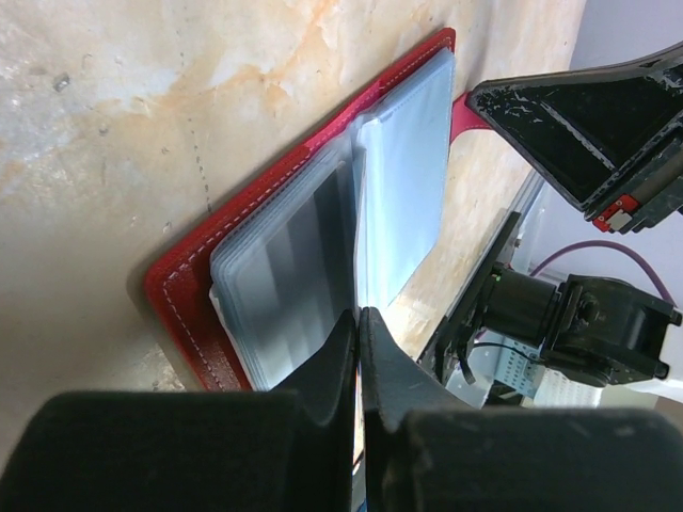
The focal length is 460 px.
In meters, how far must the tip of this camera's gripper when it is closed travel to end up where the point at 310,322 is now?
0.017

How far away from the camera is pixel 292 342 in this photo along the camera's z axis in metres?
0.146

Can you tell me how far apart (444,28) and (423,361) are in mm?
246

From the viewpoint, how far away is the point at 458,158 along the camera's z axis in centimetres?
26.5

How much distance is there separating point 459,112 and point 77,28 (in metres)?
0.197

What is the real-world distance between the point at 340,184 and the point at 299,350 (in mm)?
55

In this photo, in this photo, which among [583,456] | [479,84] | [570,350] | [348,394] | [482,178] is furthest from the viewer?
[570,350]

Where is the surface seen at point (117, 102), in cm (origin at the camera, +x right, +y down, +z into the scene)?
(-4.0, -2.7, 8.3)

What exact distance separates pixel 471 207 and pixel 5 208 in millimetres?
297

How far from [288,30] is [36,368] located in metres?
0.091

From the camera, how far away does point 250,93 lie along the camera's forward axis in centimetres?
10.9

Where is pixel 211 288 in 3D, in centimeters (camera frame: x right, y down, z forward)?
(-3.1, 0.8, 11.2)

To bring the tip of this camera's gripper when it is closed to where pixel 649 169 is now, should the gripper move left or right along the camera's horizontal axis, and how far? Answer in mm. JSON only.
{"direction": "right", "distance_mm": 124}

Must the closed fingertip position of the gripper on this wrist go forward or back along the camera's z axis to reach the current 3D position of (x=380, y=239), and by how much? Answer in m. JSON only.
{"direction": "forward", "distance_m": 0.035}

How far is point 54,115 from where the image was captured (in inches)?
2.95

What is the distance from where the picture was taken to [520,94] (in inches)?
8.60

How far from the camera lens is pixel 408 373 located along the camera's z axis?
0.297ft

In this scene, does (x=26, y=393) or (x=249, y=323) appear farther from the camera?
(x=249, y=323)

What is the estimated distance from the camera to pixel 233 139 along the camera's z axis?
109 mm

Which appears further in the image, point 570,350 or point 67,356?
point 570,350

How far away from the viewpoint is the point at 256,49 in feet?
0.347

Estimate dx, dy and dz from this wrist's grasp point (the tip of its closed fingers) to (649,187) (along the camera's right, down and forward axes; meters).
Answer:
(0.126, -0.049, 0.043)

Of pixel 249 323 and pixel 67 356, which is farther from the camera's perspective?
pixel 249 323

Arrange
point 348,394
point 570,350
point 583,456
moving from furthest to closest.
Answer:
point 570,350 → point 348,394 → point 583,456

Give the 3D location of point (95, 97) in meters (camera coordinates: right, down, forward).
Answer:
(-0.042, -0.027, 0.079)

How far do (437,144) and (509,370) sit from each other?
2.451 feet

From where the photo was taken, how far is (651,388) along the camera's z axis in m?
0.356
